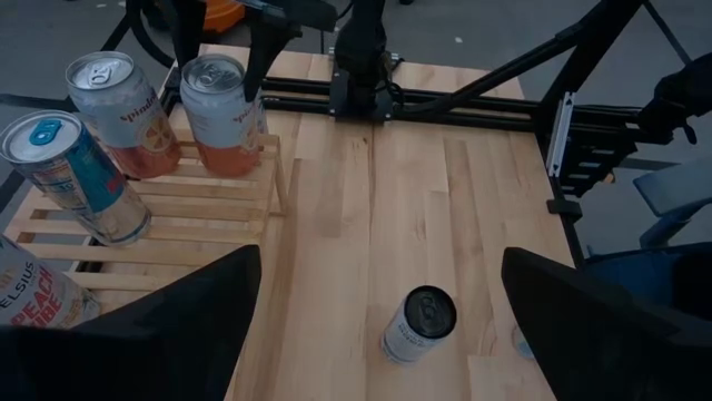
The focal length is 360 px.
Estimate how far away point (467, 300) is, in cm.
53.5
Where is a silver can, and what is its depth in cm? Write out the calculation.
Position in the image: (421, 326)
Edges: (400, 308), (437, 345)
Apparent size = sqrt((437 - 400)^2 + (345 - 308)^2) = 52 px
Real size: about 4.9 cm
Depth = focal length * real size / apparent size = 360 * 4.9 / 52 = 33.9 cm
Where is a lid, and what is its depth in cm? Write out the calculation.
Position in the image: (102, 68)
Edges: (67, 70), (131, 70)
Apparent size = 131 - 67 = 64 px
Real size: about 5.4 cm
Depth = focal length * real size / apparent size = 360 * 5.4 / 64 = 30.4 cm
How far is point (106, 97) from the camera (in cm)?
30.8
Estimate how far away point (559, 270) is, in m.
0.09
